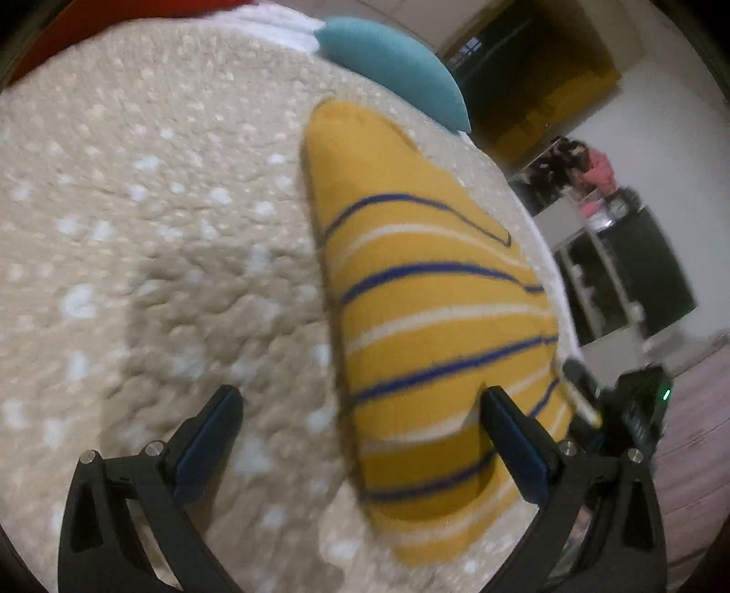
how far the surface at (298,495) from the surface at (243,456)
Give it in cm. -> 3.1 cm
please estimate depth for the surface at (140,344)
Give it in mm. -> 91 mm
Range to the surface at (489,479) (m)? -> 0.101 m
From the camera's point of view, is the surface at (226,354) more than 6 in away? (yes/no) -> no
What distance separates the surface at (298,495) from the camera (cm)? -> 10.4 cm
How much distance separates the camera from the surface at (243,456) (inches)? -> 3.9 in
